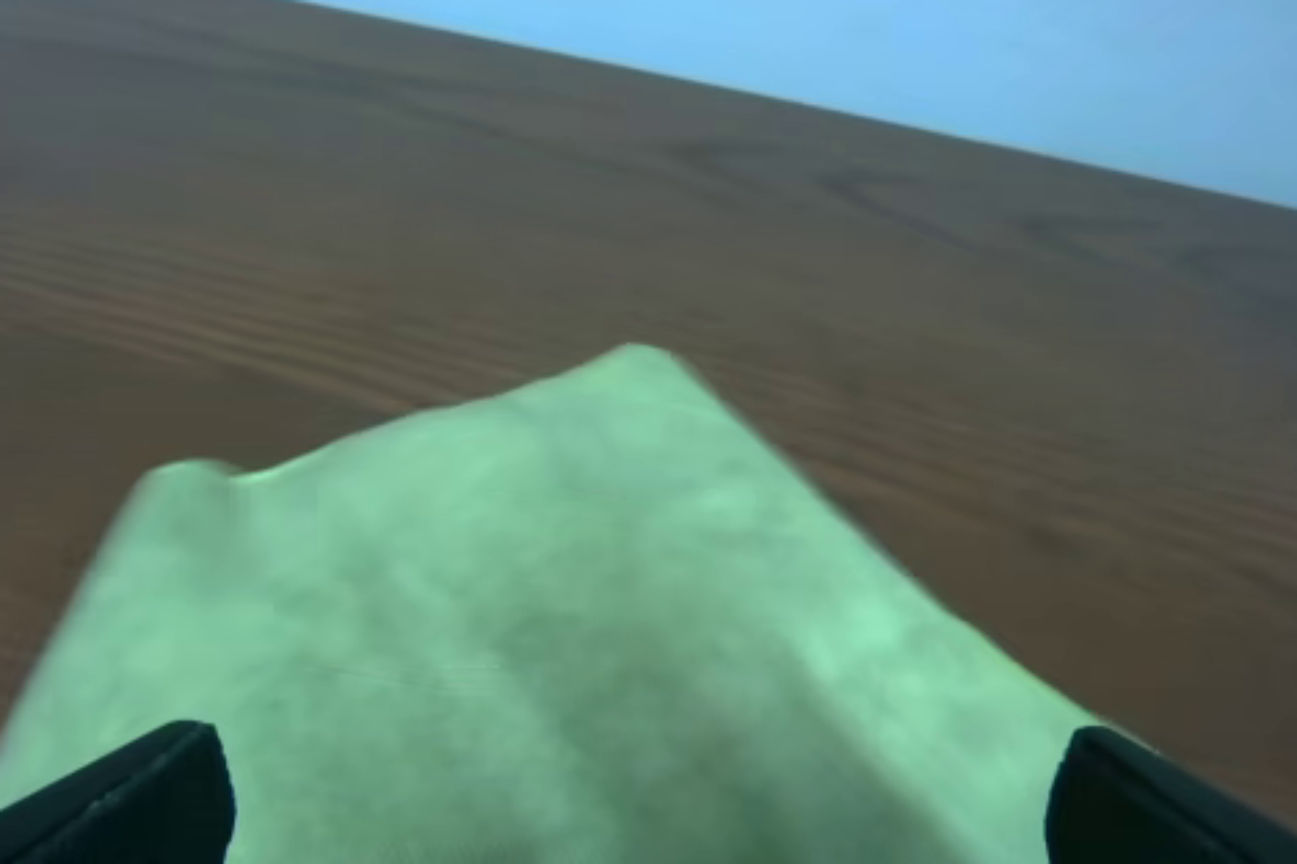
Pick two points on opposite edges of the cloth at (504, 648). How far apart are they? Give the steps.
Physical span: about 27.5 cm
Endpoints: (52, 646), (1001, 652)
Span in pixels = sqrt((1001 - 52)^2 + (652 - 646)^2) = 949 px
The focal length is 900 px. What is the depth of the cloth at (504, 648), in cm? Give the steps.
Depth = focal length * physical span / span in pixels = 900 * 27.5 / 949 = 26.1 cm
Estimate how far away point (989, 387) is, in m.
0.385
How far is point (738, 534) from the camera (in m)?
0.298
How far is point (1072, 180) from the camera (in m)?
0.551
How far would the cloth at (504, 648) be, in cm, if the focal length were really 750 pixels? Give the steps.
Depth = focal length * physical span / span in pixels = 750 * 27.5 / 949 = 21.7 cm
